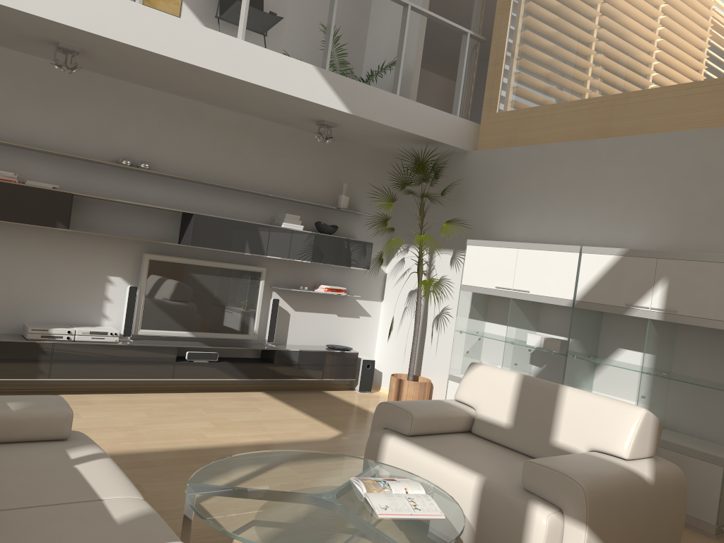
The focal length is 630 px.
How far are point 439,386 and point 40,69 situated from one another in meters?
4.61

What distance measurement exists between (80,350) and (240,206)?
1.99 m

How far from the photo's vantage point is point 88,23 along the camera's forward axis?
13.9 feet

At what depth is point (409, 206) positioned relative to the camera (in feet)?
23.3

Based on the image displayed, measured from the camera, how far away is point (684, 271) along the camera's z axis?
4170mm

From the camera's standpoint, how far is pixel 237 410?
5.44 meters

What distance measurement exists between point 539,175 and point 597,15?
4.80 ft

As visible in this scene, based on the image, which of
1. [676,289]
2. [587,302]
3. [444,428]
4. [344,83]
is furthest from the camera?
[344,83]

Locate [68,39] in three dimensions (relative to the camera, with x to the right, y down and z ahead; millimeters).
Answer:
(-2086, -1648, 4463)

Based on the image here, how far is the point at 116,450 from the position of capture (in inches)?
158

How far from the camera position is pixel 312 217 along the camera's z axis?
263 inches

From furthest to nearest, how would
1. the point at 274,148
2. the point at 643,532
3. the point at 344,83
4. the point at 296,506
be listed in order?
the point at 274,148 > the point at 344,83 > the point at 643,532 > the point at 296,506

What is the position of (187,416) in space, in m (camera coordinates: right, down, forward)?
(-1.41, 1.16, 5.04)

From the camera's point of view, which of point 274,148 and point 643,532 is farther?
point 274,148

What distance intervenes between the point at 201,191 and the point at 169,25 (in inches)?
68.1

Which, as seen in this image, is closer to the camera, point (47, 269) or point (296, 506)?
point (296, 506)

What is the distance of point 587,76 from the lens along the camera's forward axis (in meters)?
5.52

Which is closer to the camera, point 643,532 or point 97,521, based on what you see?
point 97,521

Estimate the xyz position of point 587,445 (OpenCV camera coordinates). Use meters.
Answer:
(1.19, 0.92, 3.31)

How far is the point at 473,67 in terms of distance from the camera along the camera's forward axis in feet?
21.7

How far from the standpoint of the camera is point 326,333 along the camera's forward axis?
6.90m

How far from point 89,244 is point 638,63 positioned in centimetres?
483

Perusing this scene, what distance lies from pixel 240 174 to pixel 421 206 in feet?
5.98
